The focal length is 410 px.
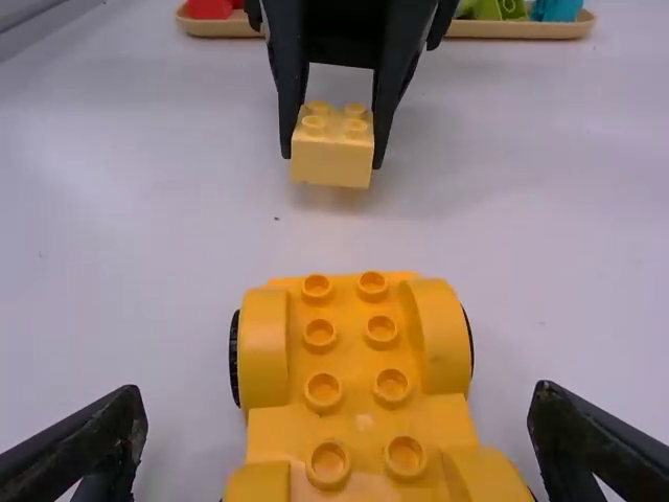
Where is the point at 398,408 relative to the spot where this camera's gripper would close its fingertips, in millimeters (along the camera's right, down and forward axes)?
(14, 1, 2)

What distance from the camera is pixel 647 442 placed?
0.064 metres

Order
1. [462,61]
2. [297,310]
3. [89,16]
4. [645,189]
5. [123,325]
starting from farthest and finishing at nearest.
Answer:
[89,16], [462,61], [645,189], [123,325], [297,310]

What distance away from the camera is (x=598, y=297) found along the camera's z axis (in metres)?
0.148

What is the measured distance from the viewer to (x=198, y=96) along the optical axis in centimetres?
27.5

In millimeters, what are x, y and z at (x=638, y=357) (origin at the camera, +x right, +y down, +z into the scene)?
(97, 32, 129)

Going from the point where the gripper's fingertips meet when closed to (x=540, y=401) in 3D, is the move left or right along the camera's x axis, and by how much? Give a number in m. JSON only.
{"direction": "right", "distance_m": 0.044}

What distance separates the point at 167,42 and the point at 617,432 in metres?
0.415

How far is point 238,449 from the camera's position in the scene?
10.9 centimetres

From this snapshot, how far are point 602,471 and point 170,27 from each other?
0.461m

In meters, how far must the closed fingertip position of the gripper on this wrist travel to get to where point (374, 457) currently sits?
0.013

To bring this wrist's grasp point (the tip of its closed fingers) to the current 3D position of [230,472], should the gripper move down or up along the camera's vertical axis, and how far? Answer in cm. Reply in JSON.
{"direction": "down", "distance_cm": 2.1}

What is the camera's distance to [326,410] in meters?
0.095

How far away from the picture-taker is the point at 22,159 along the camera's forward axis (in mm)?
216

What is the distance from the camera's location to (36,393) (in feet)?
0.393

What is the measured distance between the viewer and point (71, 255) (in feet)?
0.534

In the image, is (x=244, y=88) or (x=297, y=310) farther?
(x=244, y=88)

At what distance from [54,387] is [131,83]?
0.806 feet

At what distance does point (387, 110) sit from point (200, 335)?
4.38 inches

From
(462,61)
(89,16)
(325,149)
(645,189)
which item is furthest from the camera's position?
(89,16)

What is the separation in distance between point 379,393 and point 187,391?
0.197 feet

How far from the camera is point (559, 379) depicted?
0.407ft

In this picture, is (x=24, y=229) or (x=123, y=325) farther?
(x=24, y=229)

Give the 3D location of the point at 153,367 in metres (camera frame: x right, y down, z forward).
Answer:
(-0.057, 0.035, 0.126)

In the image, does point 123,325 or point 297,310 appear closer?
point 297,310

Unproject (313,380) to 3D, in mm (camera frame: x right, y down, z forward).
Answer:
(-5, 30, 99)

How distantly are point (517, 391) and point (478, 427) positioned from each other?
0.018m
